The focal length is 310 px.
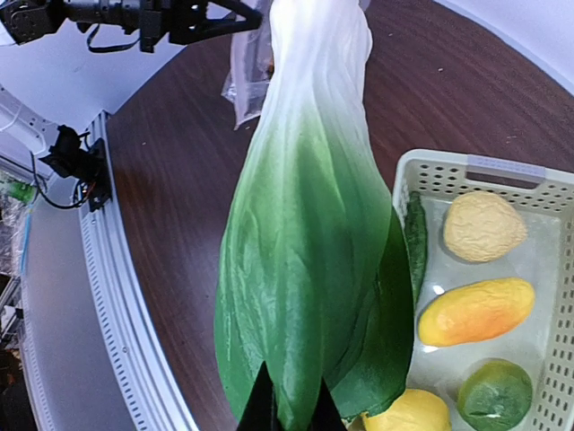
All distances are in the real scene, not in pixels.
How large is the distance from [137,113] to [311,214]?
0.666 m

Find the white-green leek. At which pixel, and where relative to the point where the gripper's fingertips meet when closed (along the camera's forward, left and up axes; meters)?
[309, 224], offset (-0.017, -0.003, 0.052)

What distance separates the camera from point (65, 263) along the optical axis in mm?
543

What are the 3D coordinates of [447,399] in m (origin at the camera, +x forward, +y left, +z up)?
(0.247, -0.162, -0.193)

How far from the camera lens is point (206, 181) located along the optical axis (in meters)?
0.450

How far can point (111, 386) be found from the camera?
40.1 cm

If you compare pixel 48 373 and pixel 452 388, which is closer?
pixel 452 388

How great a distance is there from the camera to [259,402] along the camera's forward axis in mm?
67

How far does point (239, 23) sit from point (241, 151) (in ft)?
0.715

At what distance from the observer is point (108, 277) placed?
18.55 inches

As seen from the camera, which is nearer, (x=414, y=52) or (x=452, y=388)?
(x=452, y=388)

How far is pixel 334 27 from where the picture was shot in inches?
3.92

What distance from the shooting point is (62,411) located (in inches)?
16.88

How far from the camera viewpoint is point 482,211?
0.778 feet

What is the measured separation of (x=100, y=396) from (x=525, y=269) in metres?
0.669

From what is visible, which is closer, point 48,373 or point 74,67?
point 48,373

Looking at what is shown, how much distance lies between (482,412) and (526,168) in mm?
221

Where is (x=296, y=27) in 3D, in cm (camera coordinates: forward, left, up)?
(10.0, -0.2, 7.0)
